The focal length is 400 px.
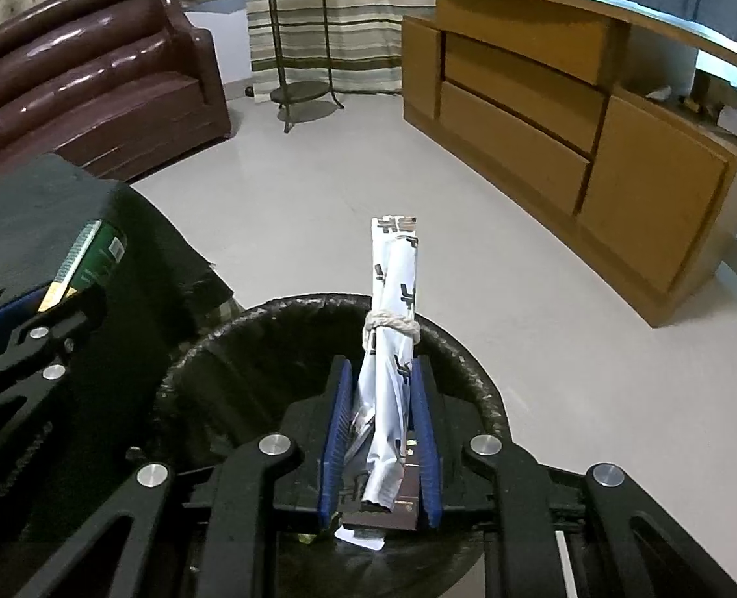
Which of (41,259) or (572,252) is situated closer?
(41,259)

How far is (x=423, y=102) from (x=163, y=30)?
4.485 ft

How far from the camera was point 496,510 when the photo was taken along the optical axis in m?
0.062

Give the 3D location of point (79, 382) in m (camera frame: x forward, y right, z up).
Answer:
(0.160, -0.145, -0.044)

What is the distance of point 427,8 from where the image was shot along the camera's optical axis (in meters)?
1.406

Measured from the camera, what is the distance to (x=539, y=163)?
95.5cm

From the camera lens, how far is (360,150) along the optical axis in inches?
56.01

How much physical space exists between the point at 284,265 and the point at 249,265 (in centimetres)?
10.0

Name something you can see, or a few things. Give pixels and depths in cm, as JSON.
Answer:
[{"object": "white wrapper", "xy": [392, 345], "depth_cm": 11.8}]

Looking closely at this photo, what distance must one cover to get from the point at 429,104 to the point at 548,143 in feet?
1.897

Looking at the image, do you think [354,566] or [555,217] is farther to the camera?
[555,217]

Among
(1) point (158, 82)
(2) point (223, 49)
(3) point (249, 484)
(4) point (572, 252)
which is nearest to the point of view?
(3) point (249, 484)

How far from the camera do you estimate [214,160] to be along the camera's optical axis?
57.94 inches

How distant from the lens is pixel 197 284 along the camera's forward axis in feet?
1.145

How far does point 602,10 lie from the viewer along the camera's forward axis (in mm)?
517

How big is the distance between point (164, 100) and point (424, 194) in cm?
109.9

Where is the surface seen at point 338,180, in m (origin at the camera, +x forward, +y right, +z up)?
(1.296, -0.100, 0.395)

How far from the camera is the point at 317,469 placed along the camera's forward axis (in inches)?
2.92
